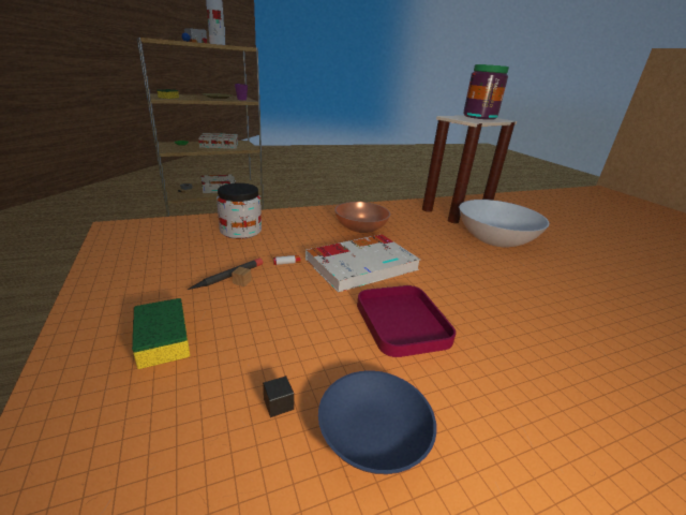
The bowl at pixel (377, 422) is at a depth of 15 inches.
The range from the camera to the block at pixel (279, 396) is 15 inches.
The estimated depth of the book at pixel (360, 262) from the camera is 26 inches.
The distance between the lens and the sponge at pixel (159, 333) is 17 inches.
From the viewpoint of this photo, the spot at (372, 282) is 25 inches away.
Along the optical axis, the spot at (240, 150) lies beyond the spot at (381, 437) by 69 inches.
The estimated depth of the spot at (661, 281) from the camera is 29 inches.
